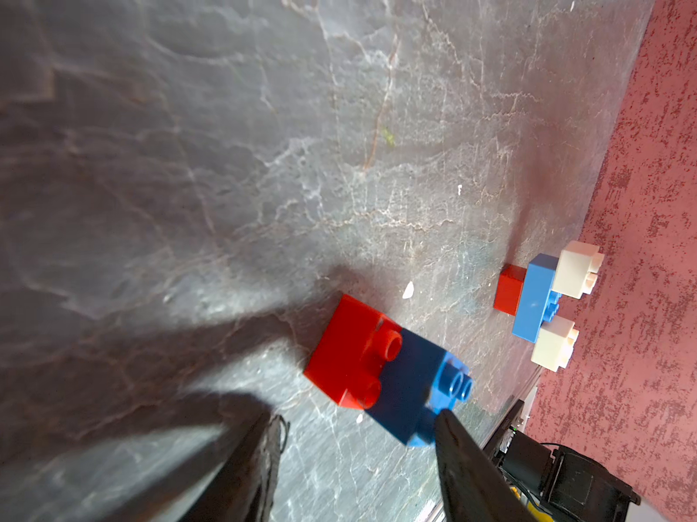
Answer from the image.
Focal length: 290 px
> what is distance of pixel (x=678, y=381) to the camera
It's 0.55 meters away.
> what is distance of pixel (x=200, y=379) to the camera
It's 0.08 meters away.
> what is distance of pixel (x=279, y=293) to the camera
It's 0.09 meters away.
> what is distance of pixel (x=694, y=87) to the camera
It's 0.51 meters away.
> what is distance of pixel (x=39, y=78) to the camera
It's 0.05 meters away.
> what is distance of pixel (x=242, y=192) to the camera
It's 0.07 meters away.
